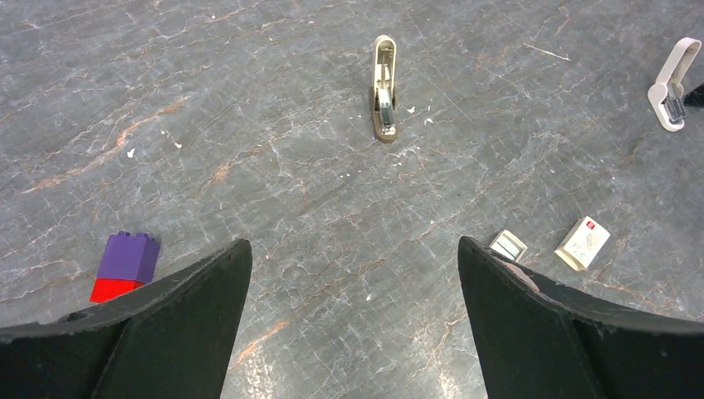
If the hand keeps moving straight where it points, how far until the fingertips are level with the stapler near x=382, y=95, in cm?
27.0 cm
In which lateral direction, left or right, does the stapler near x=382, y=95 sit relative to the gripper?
right
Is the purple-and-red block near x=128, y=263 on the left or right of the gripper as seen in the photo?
left
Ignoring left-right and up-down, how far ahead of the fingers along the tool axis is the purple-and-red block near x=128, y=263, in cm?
7.2 cm
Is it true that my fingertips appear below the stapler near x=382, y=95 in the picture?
yes
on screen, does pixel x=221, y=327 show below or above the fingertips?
below
